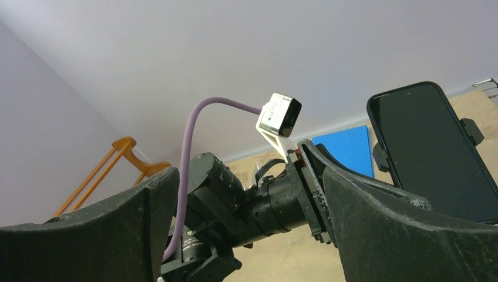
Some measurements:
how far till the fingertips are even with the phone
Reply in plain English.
The forward distance from the fingertips along the gripper's pointing direction to the phone is 0.051 m.
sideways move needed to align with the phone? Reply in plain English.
The sideways correction needed to align the end effector with the phone is 0.179 m to the right.
